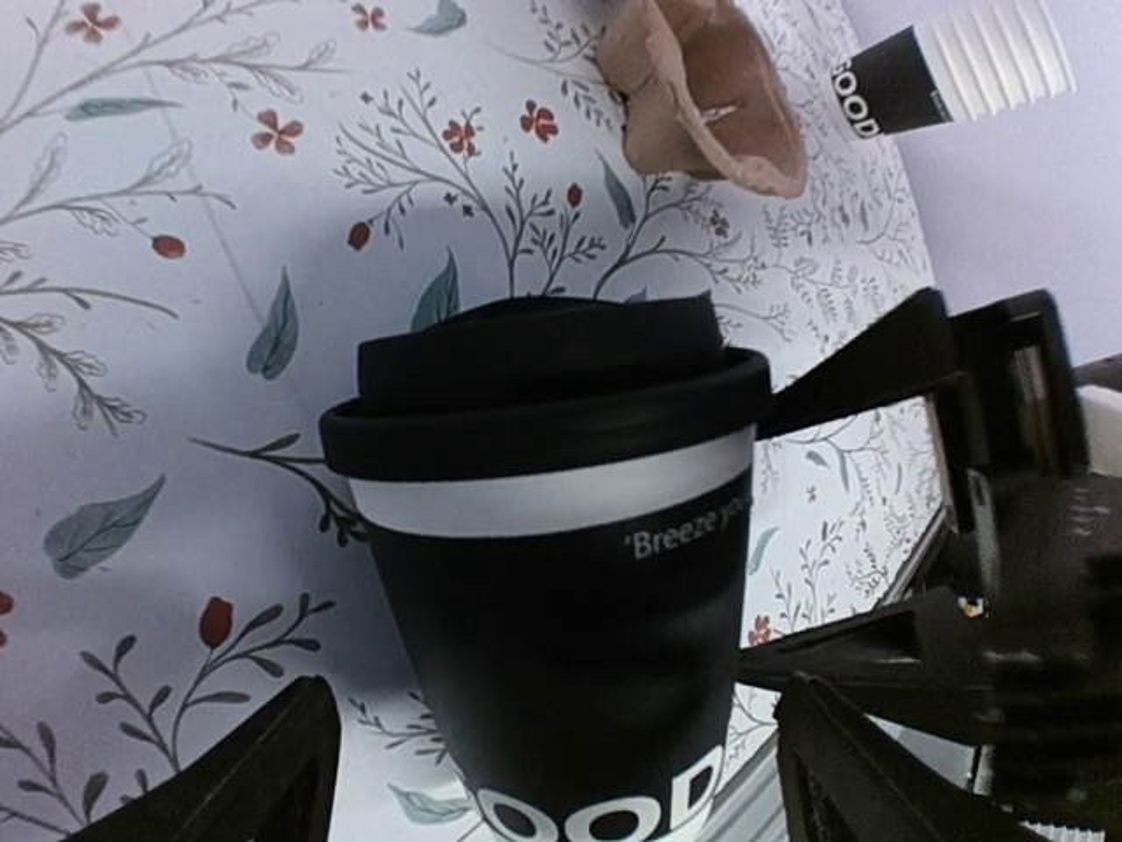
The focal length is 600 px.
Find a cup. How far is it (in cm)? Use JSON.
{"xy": [544, 455], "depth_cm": 7.9}
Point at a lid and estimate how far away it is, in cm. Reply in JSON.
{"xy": [516, 386], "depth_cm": 8.6}
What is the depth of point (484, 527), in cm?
8.3
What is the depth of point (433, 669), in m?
0.099
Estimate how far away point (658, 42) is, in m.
0.169
